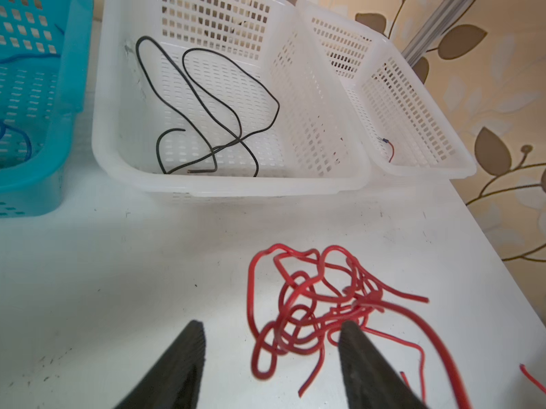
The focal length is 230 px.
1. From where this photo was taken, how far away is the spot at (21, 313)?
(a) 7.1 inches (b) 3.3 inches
(a)
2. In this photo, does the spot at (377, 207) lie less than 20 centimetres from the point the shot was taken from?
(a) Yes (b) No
(b)
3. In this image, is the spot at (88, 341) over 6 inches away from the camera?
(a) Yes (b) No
(a)
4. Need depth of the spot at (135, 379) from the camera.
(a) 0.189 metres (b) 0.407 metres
(a)
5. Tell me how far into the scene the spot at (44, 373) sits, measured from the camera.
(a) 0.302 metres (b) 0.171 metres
(b)
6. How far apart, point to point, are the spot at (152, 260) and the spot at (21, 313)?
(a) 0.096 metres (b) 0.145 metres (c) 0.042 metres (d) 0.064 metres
(a)
